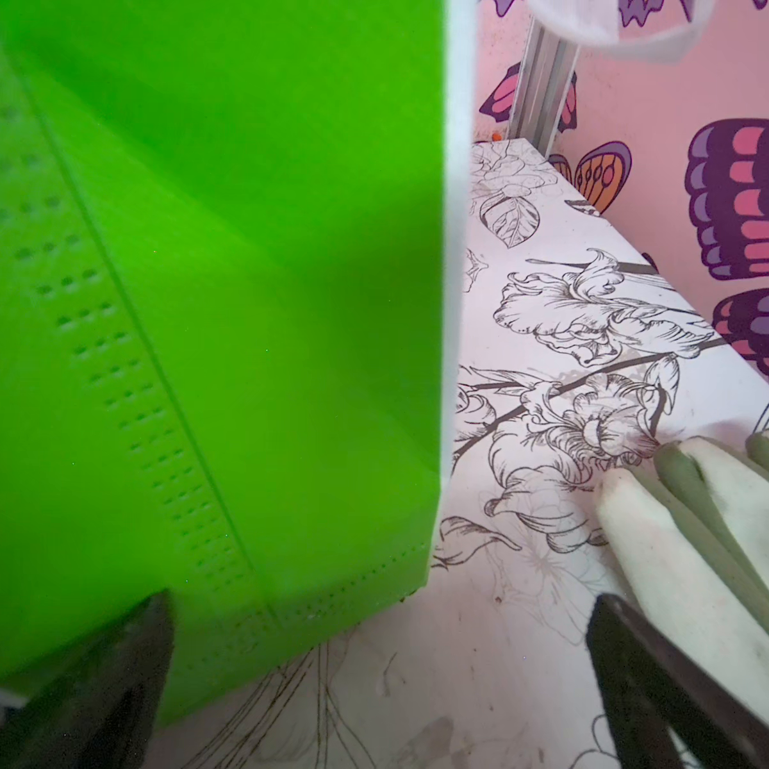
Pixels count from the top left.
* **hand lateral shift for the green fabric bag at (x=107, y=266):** left 3.4cm
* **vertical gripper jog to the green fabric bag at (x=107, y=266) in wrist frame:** up 7.5cm
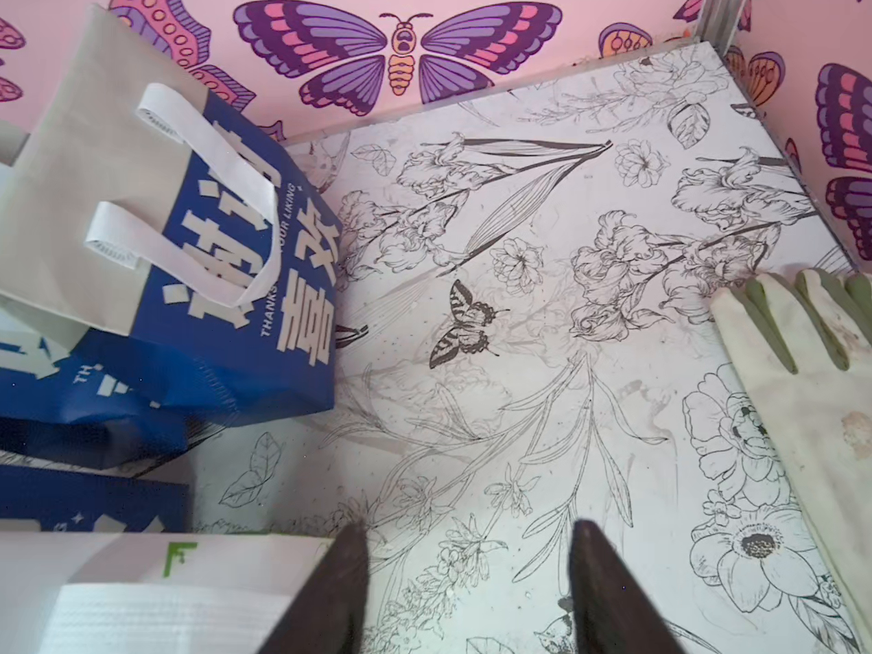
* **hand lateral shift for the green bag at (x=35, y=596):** left 16.3cm
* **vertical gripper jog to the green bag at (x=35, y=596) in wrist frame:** down 8.6cm
